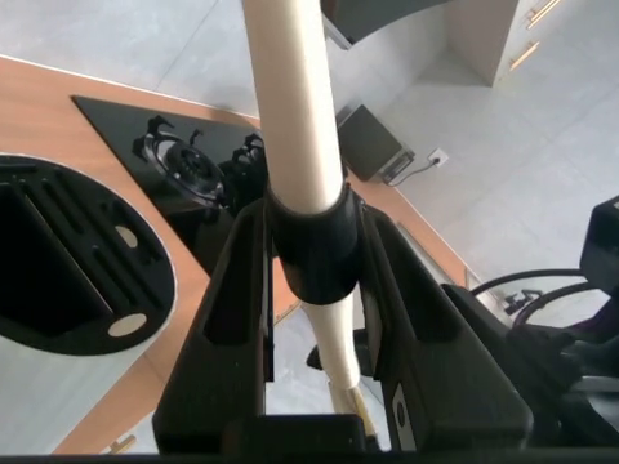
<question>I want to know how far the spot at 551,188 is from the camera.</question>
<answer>1.99 m</answer>
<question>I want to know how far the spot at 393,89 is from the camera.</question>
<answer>2.02 m</answer>
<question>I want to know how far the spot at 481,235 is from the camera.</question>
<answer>2.09 m</answer>
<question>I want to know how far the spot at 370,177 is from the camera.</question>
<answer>1.83 m</answer>
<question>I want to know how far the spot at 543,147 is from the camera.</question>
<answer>1.98 m</answer>
